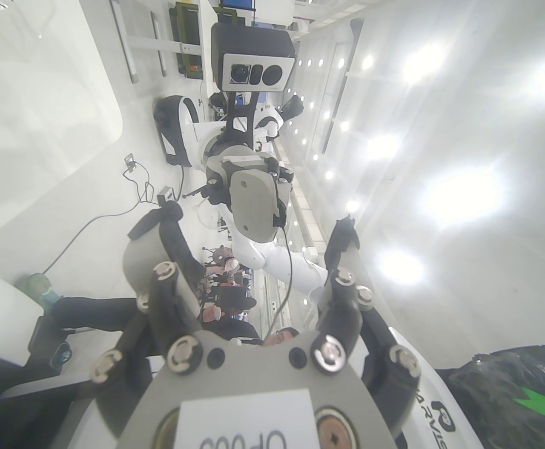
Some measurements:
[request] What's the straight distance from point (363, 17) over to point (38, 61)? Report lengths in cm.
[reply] 718.0 cm
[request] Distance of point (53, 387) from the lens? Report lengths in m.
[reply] 0.407 m
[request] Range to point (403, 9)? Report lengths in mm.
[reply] 3849 mm
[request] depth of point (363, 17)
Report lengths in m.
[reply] 4.693 m
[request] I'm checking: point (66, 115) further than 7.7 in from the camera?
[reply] yes
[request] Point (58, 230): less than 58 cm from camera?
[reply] no
